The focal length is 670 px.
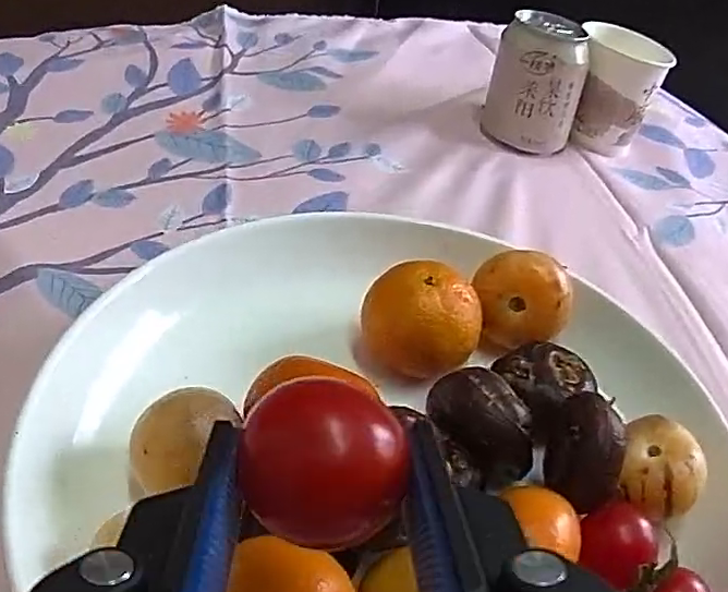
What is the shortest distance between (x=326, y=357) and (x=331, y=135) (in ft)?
0.666

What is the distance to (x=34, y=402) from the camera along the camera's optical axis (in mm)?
192

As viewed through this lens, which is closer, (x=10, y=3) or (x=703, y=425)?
(x=703, y=425)

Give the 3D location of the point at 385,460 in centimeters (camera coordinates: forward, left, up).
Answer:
(10.9, -0.4, -2.7)

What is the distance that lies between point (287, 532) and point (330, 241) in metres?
0.192

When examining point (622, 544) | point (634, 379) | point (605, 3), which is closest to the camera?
point (622, 544)

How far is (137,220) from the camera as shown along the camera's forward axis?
13.14 inches

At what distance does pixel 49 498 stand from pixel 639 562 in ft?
0.607

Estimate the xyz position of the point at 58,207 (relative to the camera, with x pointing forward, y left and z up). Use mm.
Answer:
(330, 163, 47)

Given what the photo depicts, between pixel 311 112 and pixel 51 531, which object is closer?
pixel 51 531

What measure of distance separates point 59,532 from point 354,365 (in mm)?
134

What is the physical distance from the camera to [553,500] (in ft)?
0.646

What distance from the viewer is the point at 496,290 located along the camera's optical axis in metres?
0.274

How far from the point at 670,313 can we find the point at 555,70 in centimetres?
18.0

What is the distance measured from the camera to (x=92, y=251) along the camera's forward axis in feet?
1.007

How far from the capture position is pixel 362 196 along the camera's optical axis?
38.1cm

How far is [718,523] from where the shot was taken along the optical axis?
212mm

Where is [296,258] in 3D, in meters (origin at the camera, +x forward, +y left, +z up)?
(0.285, 0.029, 0.016)

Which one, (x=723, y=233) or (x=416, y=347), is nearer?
(x=416, y=347)

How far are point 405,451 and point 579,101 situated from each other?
0.419m

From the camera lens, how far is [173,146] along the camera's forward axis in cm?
39.3

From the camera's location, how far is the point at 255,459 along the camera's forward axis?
10.8 centimetres

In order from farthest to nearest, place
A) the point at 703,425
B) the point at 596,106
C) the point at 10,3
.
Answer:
the point at 10,3, the point at 596,106, the point at 703,425
